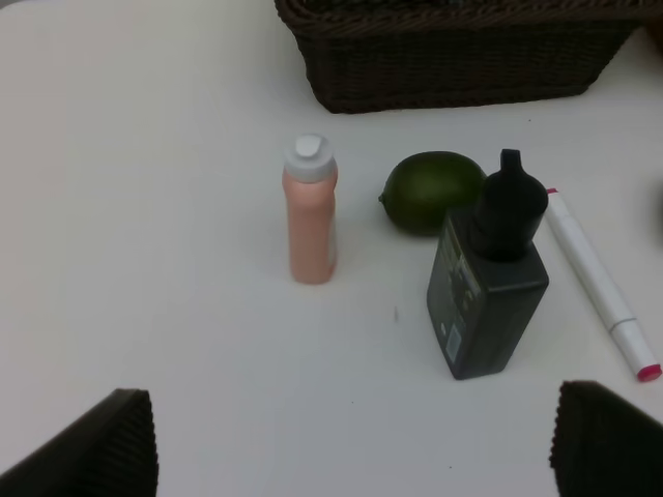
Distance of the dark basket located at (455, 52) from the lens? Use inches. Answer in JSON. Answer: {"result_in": 19.2}
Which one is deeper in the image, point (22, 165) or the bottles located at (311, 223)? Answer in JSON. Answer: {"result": "point (22, 165)"}
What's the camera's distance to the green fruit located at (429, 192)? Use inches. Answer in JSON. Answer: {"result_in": 17.0}
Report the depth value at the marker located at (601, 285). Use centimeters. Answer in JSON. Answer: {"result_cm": 42.5}
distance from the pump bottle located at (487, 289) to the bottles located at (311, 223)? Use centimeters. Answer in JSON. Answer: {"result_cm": 12.0}
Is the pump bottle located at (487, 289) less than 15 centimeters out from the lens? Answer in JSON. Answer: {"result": false}
